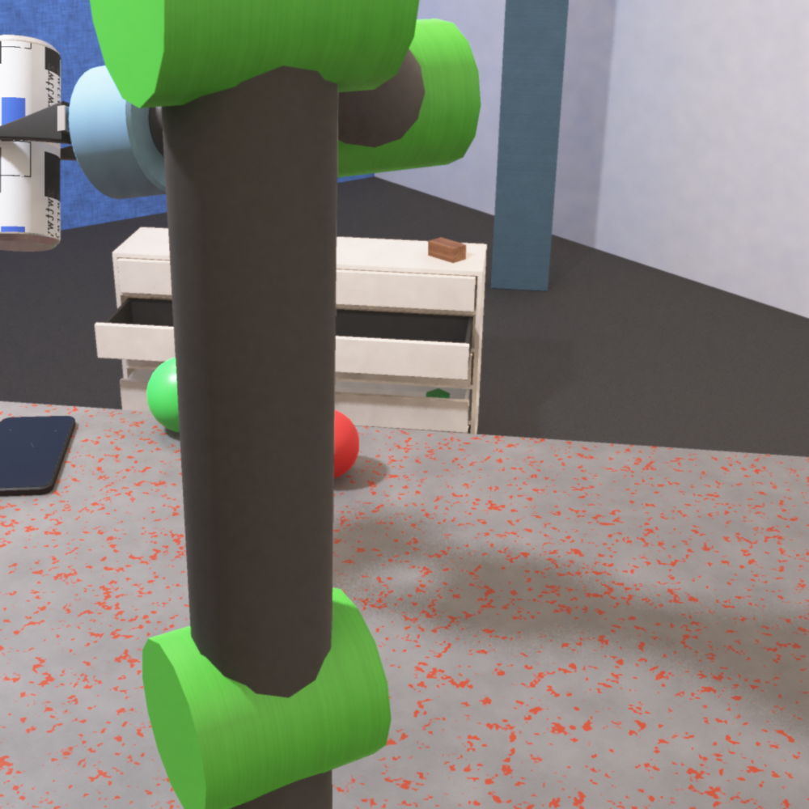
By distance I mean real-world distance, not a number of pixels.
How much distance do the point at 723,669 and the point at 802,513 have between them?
0.252 meters

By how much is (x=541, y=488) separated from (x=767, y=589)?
0.729 feet

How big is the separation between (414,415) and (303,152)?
2.097 metres

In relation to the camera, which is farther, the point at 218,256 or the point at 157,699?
the point at 157,699

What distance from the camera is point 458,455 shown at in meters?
1.095

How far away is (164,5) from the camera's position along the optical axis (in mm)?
354

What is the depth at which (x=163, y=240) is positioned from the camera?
2.577 m

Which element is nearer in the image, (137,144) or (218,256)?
(218,256)

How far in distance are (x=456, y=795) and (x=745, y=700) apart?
0.217m

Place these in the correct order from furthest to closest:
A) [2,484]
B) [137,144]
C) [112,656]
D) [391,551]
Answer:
[2,484] → [391,551] → [112,656] → [137,144]

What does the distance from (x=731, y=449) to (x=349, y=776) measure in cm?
212.1

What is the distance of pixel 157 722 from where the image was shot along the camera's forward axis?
55.3 centimetres

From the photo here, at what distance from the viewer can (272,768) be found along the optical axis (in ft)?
1.682

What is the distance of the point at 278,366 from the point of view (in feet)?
1.444

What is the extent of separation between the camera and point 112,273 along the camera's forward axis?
3.734 metres

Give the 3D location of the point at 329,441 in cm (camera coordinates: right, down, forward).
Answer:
(-3.1, 1.5, 47.7)

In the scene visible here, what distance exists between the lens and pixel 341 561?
0.924m

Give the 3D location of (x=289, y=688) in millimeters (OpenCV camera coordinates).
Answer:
(-51, 124, 511)

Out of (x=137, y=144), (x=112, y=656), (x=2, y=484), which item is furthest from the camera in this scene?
(x=2, y=484)

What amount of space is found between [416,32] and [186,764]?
0.405 meters

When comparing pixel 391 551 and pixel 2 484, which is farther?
pixel 2 484

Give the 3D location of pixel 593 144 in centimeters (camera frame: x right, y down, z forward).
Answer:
(64.4, -88.6, 396.8)

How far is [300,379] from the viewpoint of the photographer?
448 mm
